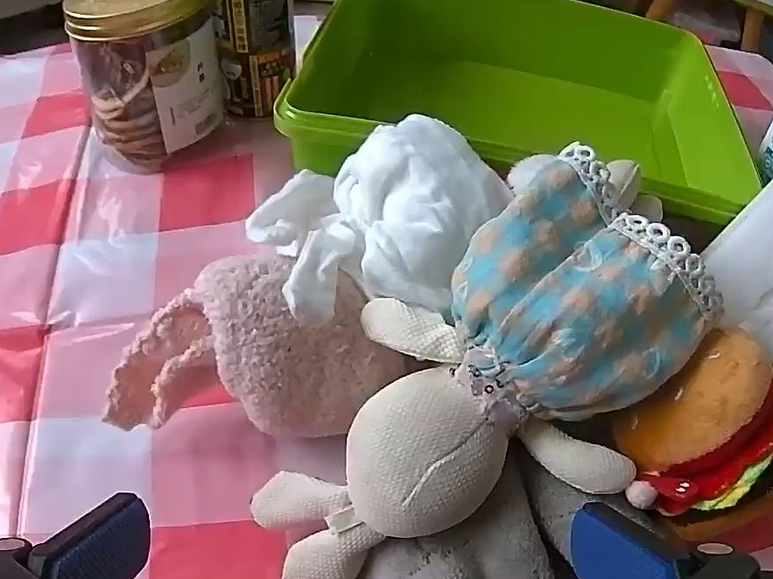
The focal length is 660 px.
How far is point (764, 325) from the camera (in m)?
0.25
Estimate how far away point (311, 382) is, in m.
0.23
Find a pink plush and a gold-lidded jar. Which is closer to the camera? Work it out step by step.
Pink plush: at (300, 380), depth ≈ 22.8 cm
Gold-lidded jar: at (139, 29), depth ≈ 29.1 cm
Depths: 22.8 < 29.1
Closer: pink plush
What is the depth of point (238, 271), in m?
0.22
